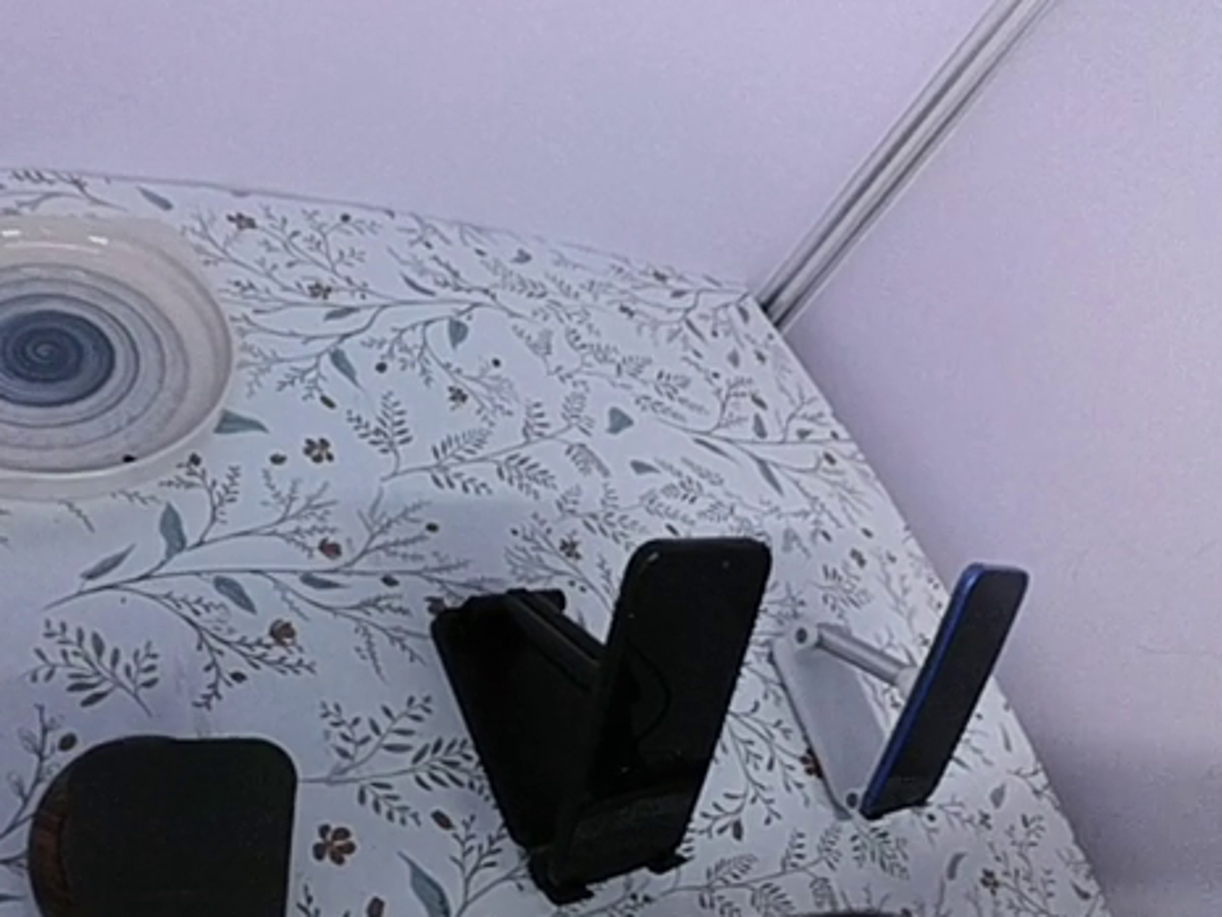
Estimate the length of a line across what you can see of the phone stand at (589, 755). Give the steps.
Real size ≈ 13.0 cm
Endpoints: (524, 591), (634, 867)
Apparent size = √((634 − 524)² + (867 − 591)²) = 297 px
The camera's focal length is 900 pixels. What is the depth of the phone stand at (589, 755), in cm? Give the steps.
Depth = focal length × real size ÷ apparent size = 900 × 13.0 ÷ 297 = 39.4 cm
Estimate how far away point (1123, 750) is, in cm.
56.3
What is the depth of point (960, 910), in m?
0.458
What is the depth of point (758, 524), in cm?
57.9
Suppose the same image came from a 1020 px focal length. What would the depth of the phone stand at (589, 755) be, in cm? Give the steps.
Depth = focal length × real size ÷ apparent size = 1020 × 13.0 ÷ 297 = 44.6 cm
